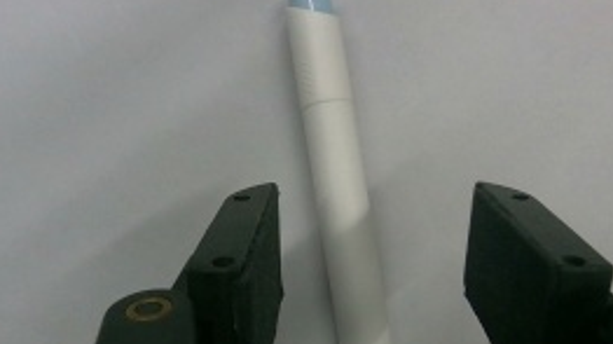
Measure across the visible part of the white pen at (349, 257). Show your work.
Real size ≈ 1.3 cm
Endpoints: (325, 262), (378, 253)
Size in the image = √((378 - 325)² + (262 - 253)²) = 54 px
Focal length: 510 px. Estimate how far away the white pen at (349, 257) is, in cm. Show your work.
Distance from the camera = focal length × real size / size in the image = 510 × 1.3 / 54 = 12.3 cm
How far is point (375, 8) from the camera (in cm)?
13.1
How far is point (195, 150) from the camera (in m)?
0.127
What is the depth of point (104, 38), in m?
0.125
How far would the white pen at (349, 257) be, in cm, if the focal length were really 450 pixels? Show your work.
Distance from the camera = focal length × real size / size in the image = 450 × 1.3 / 54 = 10.8 cm
